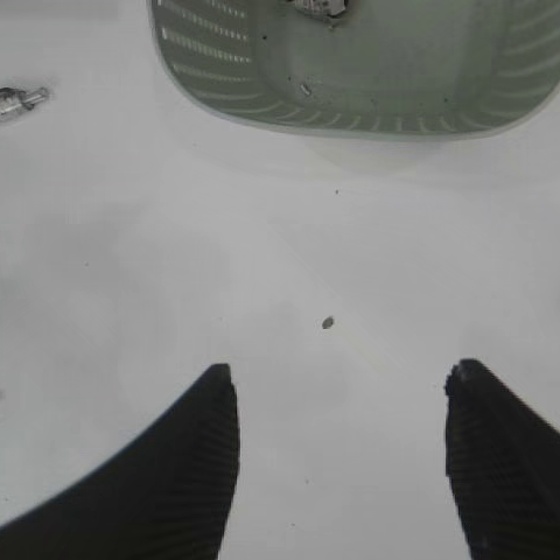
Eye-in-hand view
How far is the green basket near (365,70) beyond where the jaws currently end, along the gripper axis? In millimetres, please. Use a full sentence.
The approach-axis offset between the TCP and the green basket near (365,70) is 200 mm.
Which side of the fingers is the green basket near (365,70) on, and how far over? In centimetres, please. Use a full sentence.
Lining my fingers up with the green basket near (365,70) takes a sideways move of 1.8 cm right.
